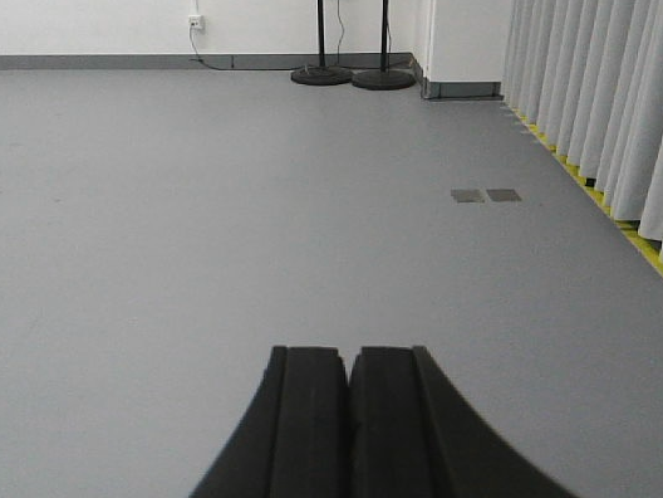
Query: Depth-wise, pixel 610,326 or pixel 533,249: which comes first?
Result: pixel 610,326
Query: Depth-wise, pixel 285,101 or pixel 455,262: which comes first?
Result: pixel 455,262
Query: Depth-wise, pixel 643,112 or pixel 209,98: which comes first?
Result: pixel 643,112
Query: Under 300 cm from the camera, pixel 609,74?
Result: Yes.
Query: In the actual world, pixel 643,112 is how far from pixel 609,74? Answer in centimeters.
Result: 33
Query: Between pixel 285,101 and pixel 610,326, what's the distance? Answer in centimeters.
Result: 241
